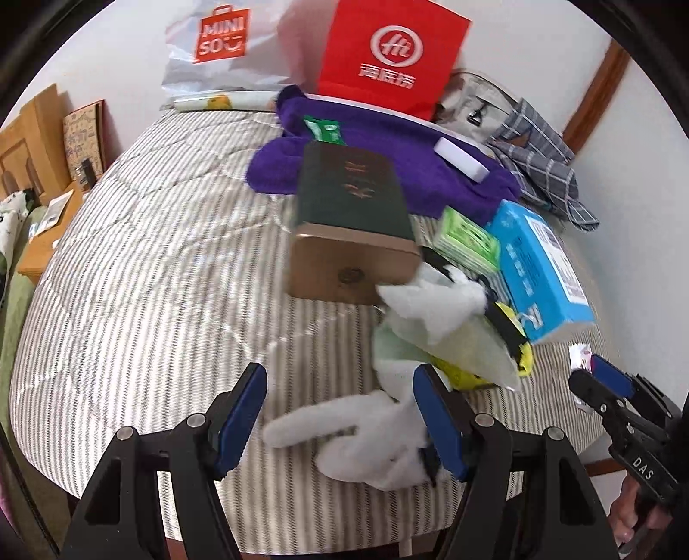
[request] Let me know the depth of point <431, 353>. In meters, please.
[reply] 0.145 m
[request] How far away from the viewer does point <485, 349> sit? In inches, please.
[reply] 6.4 in
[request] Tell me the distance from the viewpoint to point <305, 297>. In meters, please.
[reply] 0.187 m
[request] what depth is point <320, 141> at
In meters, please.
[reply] 0.195 m
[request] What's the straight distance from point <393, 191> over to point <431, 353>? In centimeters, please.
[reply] 11.4 cm
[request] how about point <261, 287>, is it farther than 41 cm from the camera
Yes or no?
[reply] No
